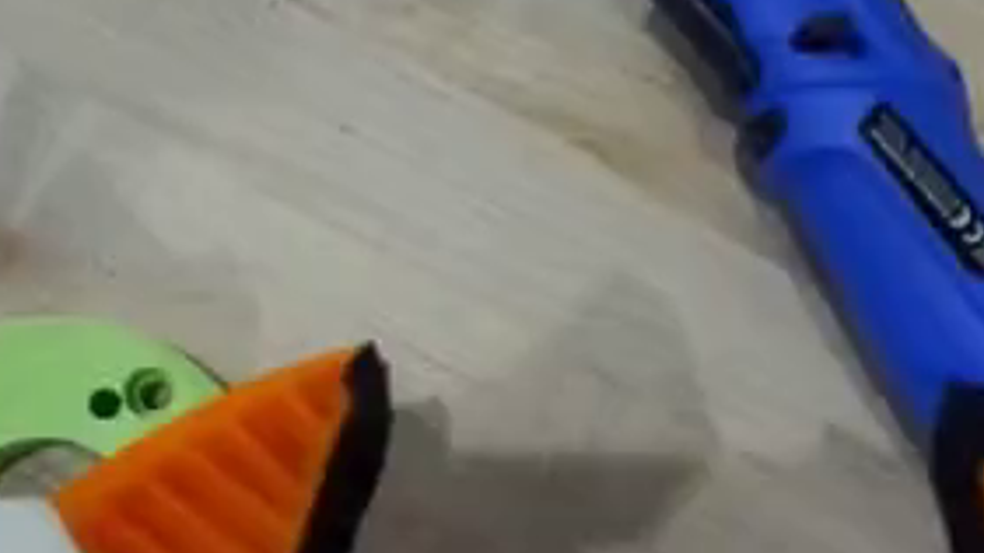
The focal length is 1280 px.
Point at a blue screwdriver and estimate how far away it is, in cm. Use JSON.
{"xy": [835, 82], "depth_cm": 28.3}
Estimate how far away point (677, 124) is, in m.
0.316
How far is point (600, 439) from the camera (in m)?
0.301
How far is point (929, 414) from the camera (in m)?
0.285
